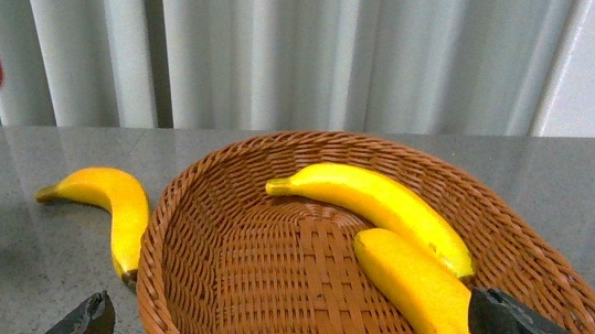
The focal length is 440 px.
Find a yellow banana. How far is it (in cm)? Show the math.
Location: (365, 192)
Edge pixels: (297, 172), (464, 245)
Span in pixels = sqrt((464 - 297)**2 + (245 - 172)**2) = 182 px
True span ~ 15.9 cm
Depth = focal length * true span / span in pixels = 440 * 15.9 / 182 = 38.4 cm
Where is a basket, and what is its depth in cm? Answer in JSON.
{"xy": [265, 319], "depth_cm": 29.6}
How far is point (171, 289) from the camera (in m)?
0.270
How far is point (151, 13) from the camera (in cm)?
57.8
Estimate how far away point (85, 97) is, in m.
0.652
